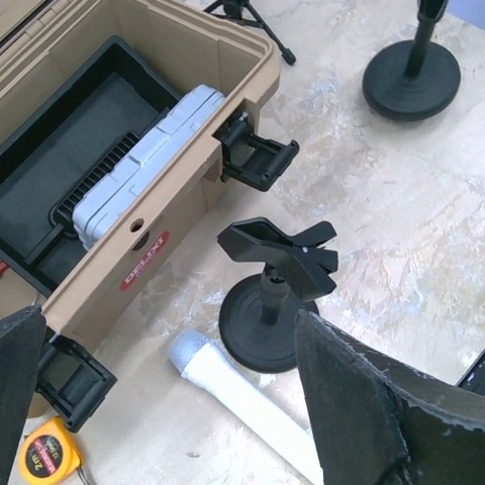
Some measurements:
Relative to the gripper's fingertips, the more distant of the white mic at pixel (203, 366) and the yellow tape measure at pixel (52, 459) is the yellow tape measure.
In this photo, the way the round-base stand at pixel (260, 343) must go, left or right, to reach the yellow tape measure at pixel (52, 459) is left.
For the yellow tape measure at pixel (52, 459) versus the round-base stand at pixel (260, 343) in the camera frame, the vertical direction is down.
